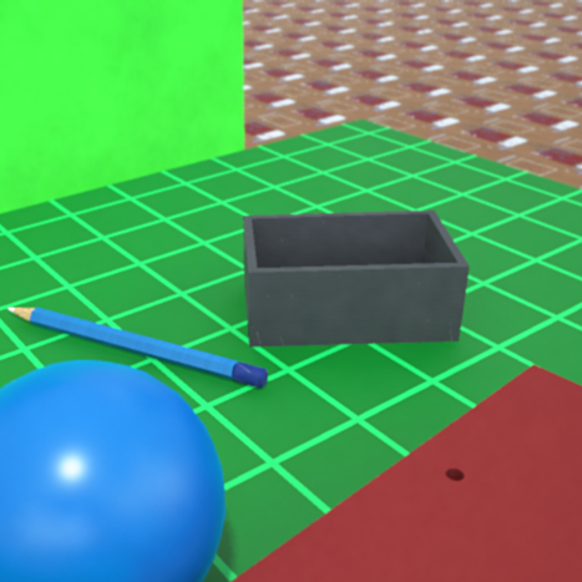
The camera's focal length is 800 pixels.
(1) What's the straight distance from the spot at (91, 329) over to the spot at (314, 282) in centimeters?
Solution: 8.8
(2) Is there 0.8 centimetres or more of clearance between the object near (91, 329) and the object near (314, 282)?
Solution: Yes.
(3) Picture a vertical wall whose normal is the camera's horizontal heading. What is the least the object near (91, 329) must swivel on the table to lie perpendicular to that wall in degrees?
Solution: 67
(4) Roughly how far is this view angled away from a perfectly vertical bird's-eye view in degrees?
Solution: 61
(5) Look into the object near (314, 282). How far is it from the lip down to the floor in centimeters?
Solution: 2.9
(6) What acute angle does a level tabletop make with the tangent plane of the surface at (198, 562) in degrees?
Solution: 88
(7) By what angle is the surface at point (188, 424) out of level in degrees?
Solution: 50
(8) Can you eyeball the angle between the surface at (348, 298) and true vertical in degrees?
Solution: 0
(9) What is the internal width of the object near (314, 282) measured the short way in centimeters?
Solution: 4.6
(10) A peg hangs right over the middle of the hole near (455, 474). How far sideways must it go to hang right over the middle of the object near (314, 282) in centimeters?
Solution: 13.2
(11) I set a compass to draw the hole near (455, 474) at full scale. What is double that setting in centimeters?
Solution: 0.5
